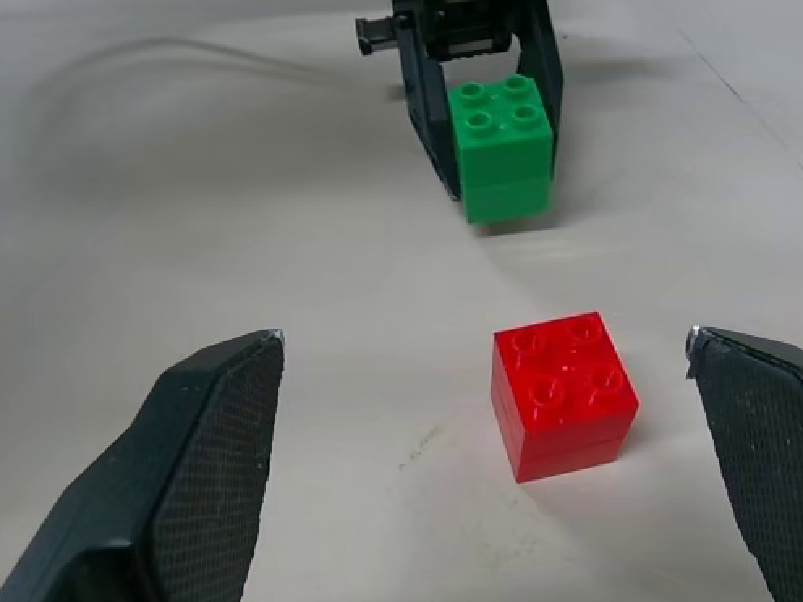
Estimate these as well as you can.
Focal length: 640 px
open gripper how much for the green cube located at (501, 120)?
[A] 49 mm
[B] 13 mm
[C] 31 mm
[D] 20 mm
C
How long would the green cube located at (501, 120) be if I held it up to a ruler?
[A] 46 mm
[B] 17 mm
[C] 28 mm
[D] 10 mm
A
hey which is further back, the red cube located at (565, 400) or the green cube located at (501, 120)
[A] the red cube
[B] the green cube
B
